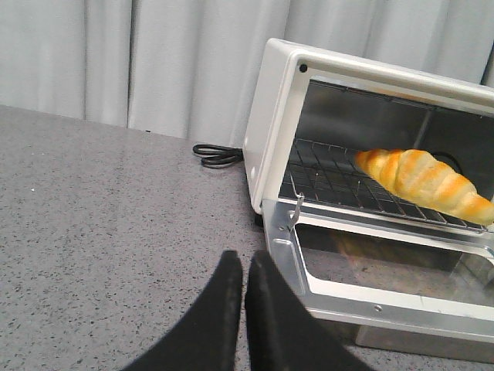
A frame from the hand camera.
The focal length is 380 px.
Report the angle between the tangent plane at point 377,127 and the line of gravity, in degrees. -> approx. 2 deg
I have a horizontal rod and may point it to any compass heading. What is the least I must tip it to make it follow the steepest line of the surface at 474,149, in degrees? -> approx. 88 deg
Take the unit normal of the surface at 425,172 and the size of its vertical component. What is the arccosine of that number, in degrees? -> approx. 47 deg
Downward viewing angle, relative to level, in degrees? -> approx. 24 deg
